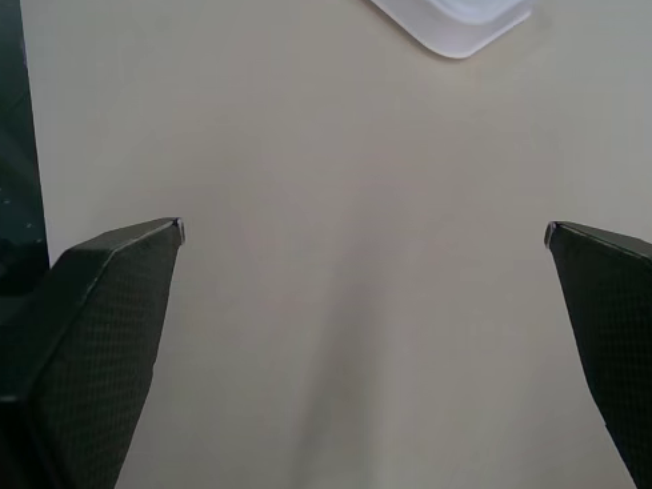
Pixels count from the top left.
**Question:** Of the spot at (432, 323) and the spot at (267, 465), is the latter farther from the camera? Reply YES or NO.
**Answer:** NO

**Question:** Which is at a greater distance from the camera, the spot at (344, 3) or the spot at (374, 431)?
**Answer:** The spot at (344, 3)

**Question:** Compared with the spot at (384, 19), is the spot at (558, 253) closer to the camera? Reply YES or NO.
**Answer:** YES

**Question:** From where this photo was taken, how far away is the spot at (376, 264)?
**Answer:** About 17.5 cm

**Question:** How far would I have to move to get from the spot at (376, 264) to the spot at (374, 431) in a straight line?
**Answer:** About 5.2 cm

